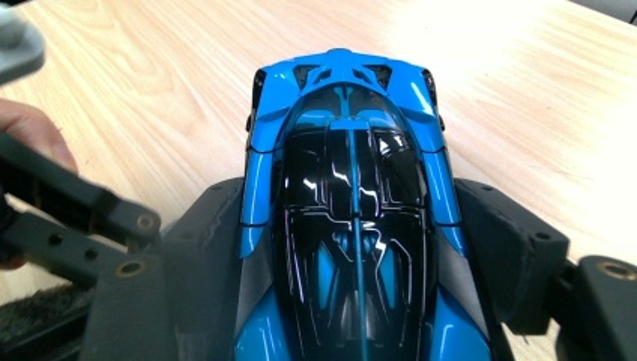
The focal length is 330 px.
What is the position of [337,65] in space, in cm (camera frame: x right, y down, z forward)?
(0.6, -3.8, 10.8)

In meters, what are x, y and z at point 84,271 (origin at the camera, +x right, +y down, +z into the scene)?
(-0.068, 0.027, 0.094)

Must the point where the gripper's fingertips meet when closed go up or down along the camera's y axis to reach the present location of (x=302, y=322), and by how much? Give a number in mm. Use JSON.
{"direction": "down", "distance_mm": 23}

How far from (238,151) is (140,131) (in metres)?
0.080

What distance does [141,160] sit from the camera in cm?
23.1

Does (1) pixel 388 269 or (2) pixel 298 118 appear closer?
(1) pixel 388 269

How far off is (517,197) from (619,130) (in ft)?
0.329

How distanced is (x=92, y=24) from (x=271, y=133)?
34.8cm

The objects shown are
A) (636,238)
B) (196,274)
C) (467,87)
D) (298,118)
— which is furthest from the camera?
(467,87)

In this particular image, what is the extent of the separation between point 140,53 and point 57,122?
93mm

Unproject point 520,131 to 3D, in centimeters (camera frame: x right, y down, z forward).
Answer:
(14.3, -3.4, 23.0)

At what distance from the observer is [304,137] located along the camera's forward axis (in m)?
0.087

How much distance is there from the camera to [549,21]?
0.966 feet

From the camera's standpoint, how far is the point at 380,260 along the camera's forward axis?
6.9 centimetres

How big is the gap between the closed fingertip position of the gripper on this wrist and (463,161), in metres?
0.139

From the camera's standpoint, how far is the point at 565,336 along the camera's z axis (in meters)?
0.063

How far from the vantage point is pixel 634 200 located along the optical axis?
198 mm

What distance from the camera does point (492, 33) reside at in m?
0.289

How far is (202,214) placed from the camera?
72mm

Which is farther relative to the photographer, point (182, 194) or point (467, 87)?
point (467, 87)

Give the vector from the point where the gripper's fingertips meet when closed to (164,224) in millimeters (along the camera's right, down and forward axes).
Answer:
(-104, 21, 90)

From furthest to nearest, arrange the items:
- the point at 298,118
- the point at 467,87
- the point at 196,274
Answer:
the point at 467,87
the point at 298,118
the point at 196,274

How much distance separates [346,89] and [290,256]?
5.4 centimetres

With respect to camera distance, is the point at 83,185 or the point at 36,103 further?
the point at 36,103

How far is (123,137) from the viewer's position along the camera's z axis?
0.243 metres

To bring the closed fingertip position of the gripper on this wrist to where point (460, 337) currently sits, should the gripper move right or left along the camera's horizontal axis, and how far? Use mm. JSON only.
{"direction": "right", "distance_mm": 19}

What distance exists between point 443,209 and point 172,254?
6.0cm
